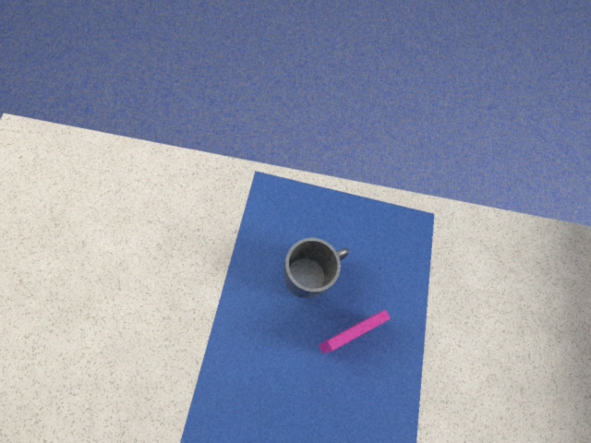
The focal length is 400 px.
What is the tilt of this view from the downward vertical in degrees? 22 deg
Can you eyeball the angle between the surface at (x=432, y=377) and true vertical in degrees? 90 deg
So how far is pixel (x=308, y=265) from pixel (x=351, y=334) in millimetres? 141 millimetres
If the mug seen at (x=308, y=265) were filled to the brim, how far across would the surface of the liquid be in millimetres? 71 millimetres
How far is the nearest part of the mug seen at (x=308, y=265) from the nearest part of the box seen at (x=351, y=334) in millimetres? 63 millimetres
